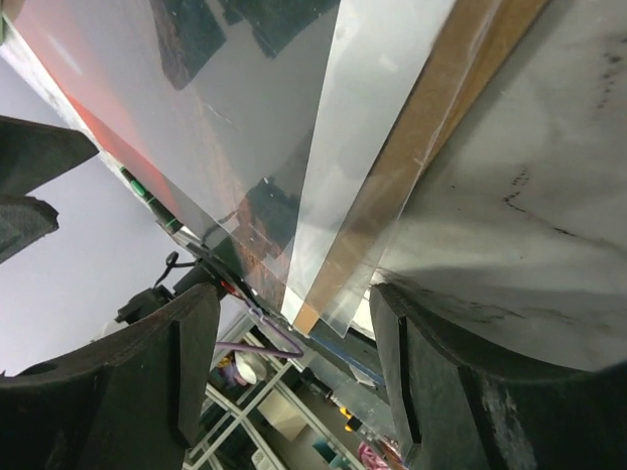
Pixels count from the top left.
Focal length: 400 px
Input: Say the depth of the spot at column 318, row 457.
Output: approximately 2428 mm
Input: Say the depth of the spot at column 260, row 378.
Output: approximately 2568 mm
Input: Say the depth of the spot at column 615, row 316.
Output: approximately 74 mm
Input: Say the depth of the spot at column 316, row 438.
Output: approximately 2519 mm
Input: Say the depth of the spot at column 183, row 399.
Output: approximately 102 mm
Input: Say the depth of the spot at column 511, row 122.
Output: approximately 59 mm
